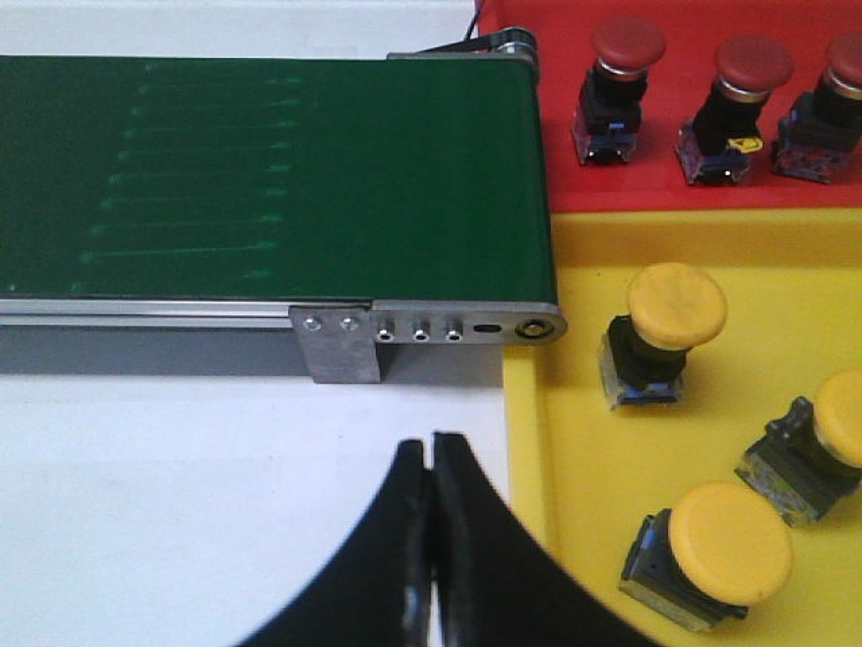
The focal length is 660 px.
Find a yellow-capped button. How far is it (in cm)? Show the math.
Position in the image: (729, 535)
Opposite edges: (684, 573), (776, 512)
Span in pixels = sqrt((776 - 684)**2 + (573 - 512)**2) = 110 px
Actual span ~ 3.7 cm
Depth = focal length * actual span / span in pixels = 660 * 3.7 / 110 = 22.2 cm
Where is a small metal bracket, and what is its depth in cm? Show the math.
Position in the image: (333, 333)
Opposite edges: (299, 345), (375, 345)
Span in pixels = 375 - 299 = 76 px
Actual span ~ 3.4 cm
Depth = focal length * actual span / span in pixels = 660 * 3.4 / 76 = 29.5 cm
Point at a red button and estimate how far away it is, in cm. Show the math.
Position in the image: (626, 41)
Opposite edges: (593, 43), (664, 43)
Span in pixels = 664 - 593 = 71 px
Actual span ~ 3.6 cm
Depth = focal length * actual span / span in pixels = 660 * 3.6 / 71 = 33.5 cm
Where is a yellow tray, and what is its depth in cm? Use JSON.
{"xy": [594, 468], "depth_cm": 30.3}
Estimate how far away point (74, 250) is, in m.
0.284
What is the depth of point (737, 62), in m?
0.333
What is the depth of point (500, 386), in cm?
32.8
